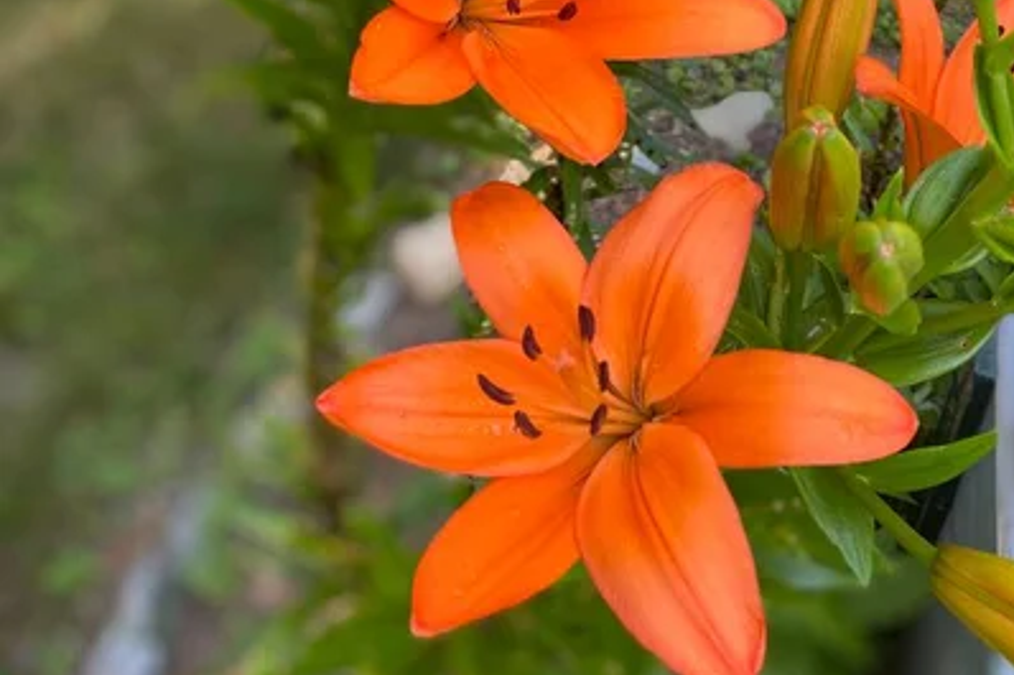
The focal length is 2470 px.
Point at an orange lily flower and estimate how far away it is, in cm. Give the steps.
Location: (610, 421)
Edges: (457, 243), (763, 615)
Apparent size = sqrt((763 - 457)^2 + (615 - 243)^2) = 482 px
Physical size: about 11.4 cm
Depth = focal length * physical size / apparent size = 2470 * 11.4 / 482 = 58.4 cm
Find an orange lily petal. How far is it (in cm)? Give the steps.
Location: (459, 408)
Edges: (324, 393), (584, 424)
Apparent size = sqrt((584 - 324)^2 + (424 - 393)^2) = 262 px
Physical size: about 6.2 cm
Depth = focal length * physical size / apparent size = 2470 * 6.2 / 262 = 58.5 cm
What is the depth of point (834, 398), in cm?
56.1
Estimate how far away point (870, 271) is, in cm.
55.4
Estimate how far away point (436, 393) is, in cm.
58.6
